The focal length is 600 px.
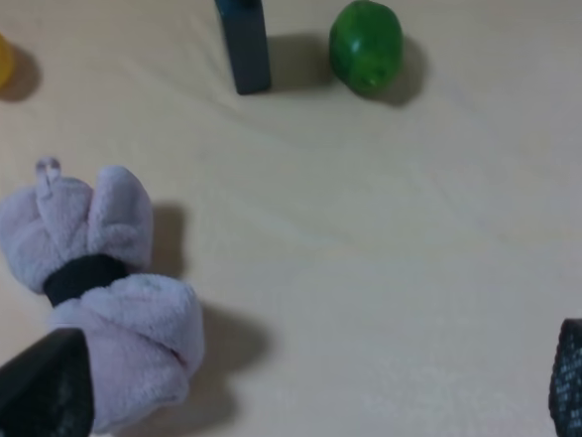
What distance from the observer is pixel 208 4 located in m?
0.587

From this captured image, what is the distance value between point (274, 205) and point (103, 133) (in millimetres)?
168

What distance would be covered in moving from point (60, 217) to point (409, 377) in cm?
26.7

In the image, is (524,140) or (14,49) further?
(14,49)

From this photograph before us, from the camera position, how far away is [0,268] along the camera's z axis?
1.576 feet

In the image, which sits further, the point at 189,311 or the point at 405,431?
the point at 405,431

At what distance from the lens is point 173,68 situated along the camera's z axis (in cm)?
55.7

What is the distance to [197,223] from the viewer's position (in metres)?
0.489

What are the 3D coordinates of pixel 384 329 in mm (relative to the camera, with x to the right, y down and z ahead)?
(69, 82, 444)

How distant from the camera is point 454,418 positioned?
416 mm

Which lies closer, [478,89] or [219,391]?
[219,391]

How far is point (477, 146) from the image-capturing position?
0.506 meters

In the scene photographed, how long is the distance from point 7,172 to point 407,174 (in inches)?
13.37

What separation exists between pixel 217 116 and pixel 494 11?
0.279 meters

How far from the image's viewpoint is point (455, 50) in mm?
549

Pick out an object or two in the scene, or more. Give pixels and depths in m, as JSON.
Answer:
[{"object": "bottle", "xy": [239, 29], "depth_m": 0.469}]

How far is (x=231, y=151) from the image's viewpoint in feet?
1.693

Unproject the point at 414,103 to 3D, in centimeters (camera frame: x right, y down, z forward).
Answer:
(10.9, -10.1, 52.7)
